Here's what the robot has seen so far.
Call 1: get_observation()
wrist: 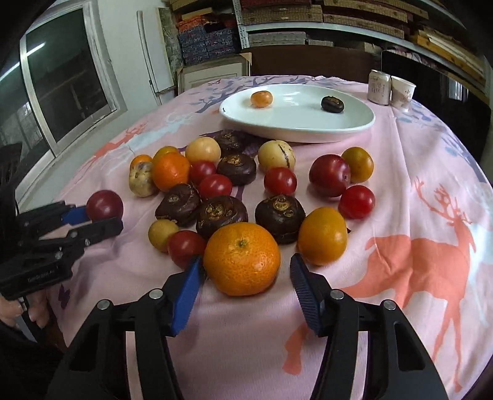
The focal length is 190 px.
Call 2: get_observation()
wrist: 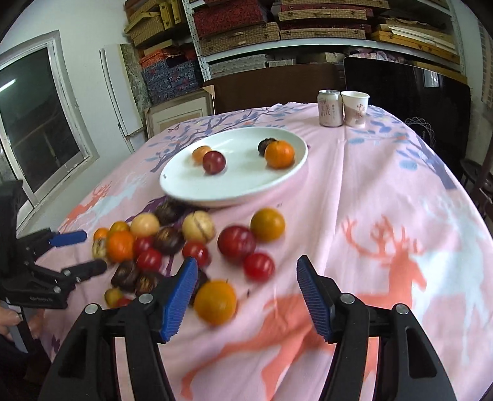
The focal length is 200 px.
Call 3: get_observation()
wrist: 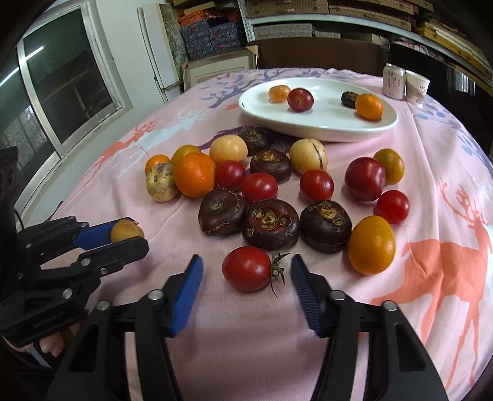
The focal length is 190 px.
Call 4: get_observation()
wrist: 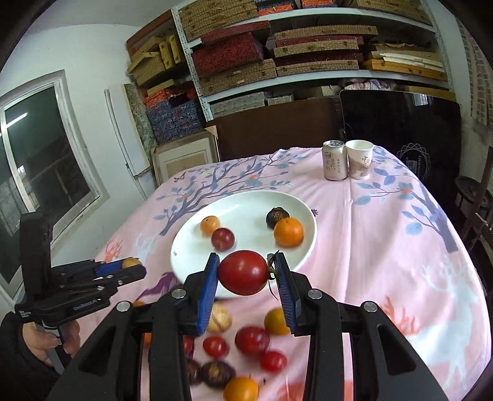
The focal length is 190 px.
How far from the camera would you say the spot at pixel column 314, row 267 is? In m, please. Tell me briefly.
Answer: Around 0.263 meters.
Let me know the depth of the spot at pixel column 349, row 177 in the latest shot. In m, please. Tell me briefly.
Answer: About 0.432 meters.
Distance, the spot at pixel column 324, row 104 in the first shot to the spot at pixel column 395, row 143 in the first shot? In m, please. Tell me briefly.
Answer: Around 0.145 meters.
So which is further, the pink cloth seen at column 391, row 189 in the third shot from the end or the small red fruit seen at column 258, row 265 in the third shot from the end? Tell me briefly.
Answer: The pink cloth, by depth.
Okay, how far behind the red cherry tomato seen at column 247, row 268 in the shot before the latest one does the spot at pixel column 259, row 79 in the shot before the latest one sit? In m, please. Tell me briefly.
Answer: That's about 0.376 meters.
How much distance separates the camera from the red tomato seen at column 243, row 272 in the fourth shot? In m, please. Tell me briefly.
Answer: I'd estimate 0.110 meters.
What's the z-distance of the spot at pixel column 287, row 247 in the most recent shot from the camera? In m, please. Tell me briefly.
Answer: Depth: 0.299 meters.
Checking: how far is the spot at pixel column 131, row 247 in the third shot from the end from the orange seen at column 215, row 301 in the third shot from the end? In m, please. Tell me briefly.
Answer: That's roughly 0.151 meters.
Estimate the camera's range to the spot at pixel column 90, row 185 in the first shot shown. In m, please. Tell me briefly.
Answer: Somewhere near 0.248 meters.
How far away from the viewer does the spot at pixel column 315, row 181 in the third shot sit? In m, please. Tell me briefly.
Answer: That's 0.146 meters.
